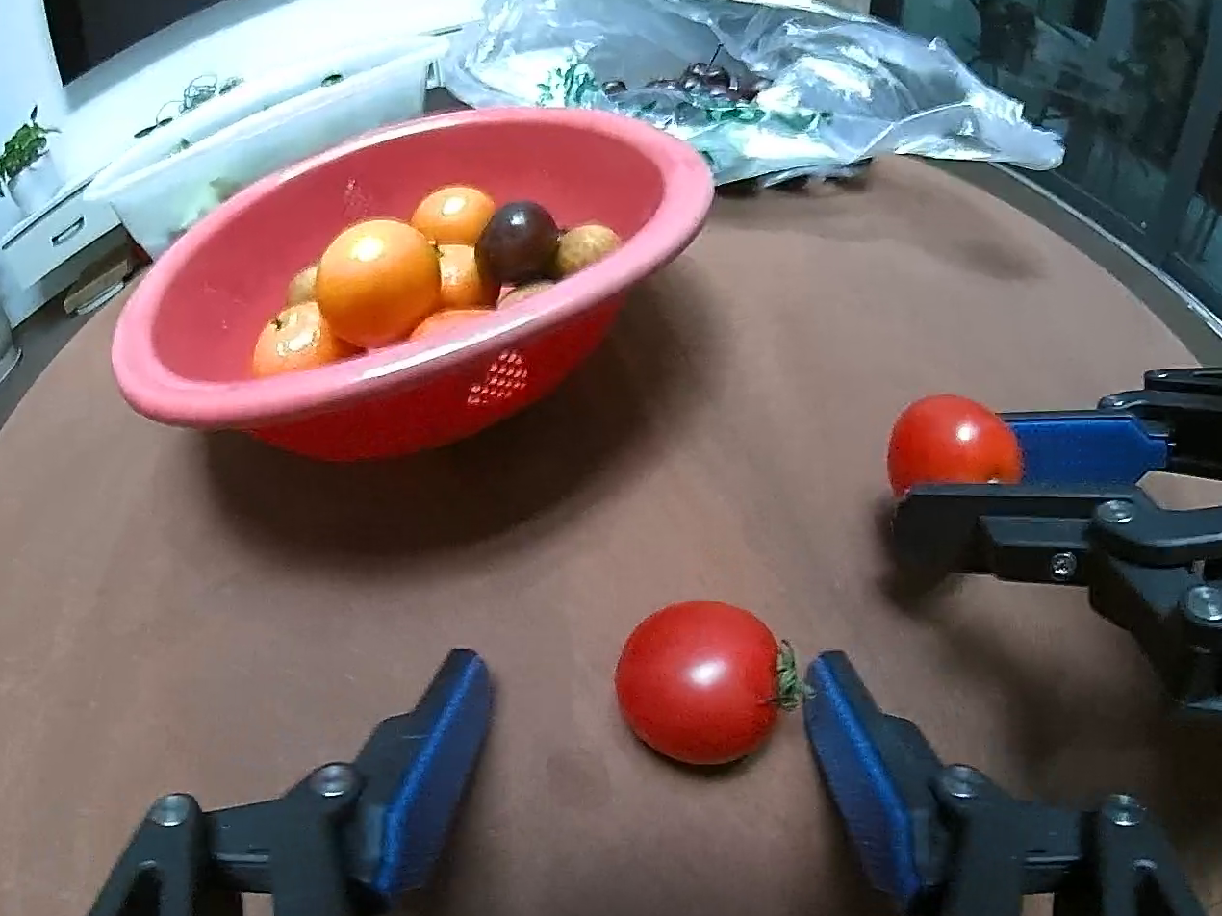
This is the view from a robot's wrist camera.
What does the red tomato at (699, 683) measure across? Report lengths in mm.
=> roughly 35 mm
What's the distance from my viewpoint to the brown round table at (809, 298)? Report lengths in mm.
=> It's 250 mm away.
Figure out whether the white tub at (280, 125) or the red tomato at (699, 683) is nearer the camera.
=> The red tomato is in front.
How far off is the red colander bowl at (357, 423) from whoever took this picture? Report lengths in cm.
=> I'd say 13.7 cm.
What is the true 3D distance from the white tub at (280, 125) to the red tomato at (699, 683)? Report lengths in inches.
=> 11.5 in
